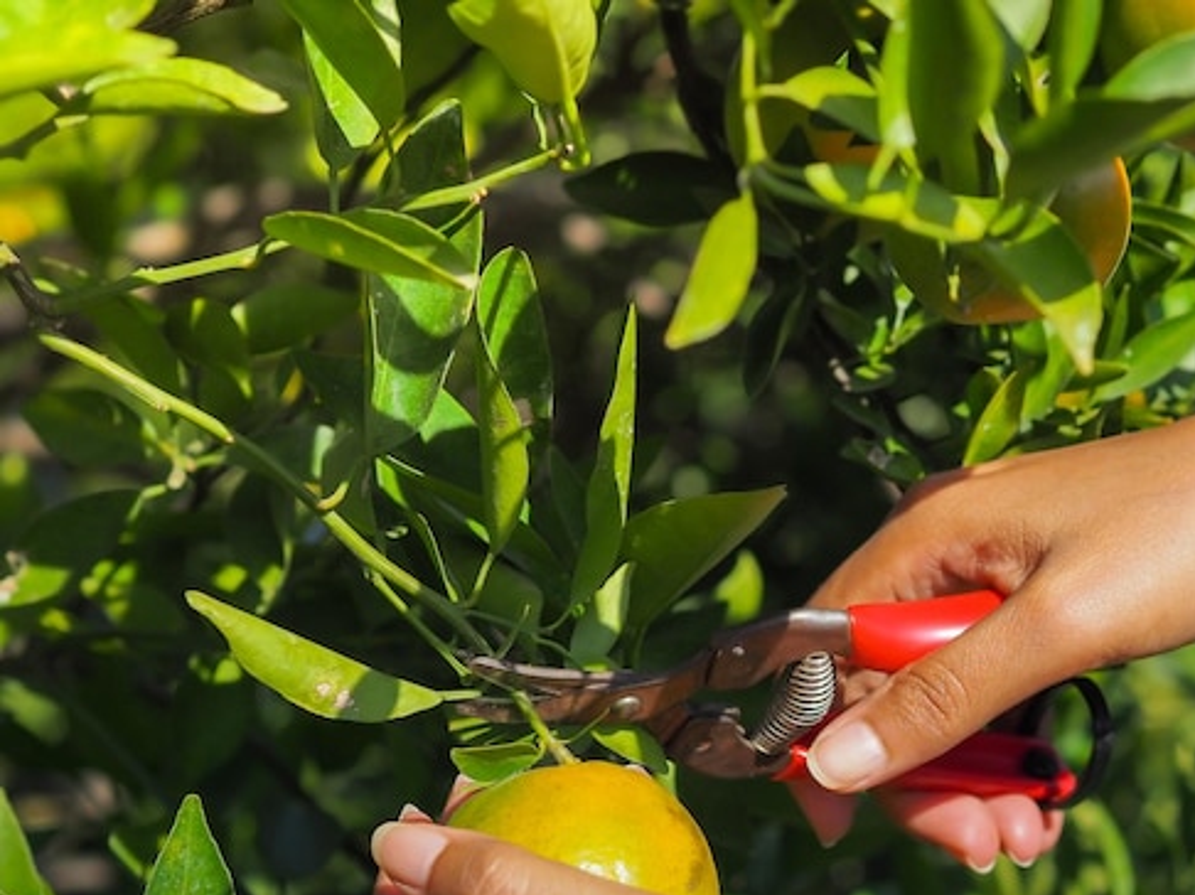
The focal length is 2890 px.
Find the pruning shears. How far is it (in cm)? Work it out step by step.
Location: (807, 699)
Endpoints: (468, 665), (1107, 719)
Size in the image = √((1107 − 468)² + (719 − 665)²) = 641 px
Physical size ≈ 15.5 cm
Distance = focal length × physical size / size in the image = 2890 × 15.5 / 641 = 69.9 cm
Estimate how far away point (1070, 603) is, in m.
0.67
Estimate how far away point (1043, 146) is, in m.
0.52
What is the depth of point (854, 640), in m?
0.70
